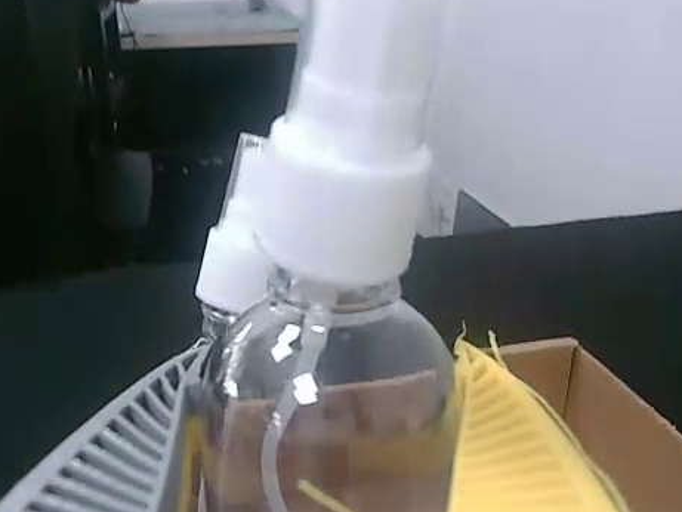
true distance the desk at 212,22 to the spot at pixel 323,423 = 149.5 centimetres
the white wall at 619,51 depth (from camera) = 95.4 centimetres
distance the white wall at 619,51 to the spot at pixel 188,73 = 88.1 centimetres
